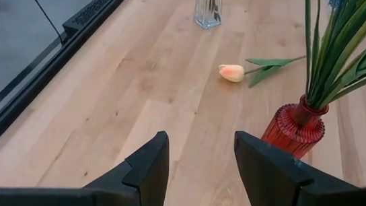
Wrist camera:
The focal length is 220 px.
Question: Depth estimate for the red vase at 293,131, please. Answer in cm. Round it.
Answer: 26 centimetres

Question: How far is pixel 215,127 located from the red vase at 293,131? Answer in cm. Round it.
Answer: 13 centimetres

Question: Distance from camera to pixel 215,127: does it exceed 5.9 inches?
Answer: yes

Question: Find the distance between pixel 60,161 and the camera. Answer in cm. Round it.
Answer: 34 centimetres

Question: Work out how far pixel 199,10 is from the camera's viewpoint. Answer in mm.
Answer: 528 millimetres

